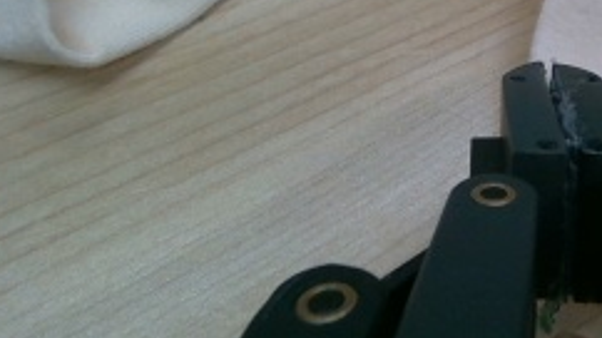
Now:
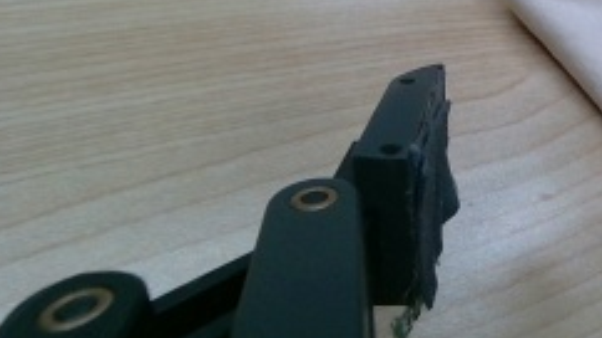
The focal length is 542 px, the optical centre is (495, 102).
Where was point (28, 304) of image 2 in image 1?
on the gripper
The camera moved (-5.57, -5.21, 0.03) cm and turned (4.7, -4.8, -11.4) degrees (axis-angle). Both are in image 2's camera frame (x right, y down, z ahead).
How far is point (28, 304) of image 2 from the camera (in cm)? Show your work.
Same point in image 1: it moves with the camera, so can't triangulate
Estimated depth ≈ 5.4 cm
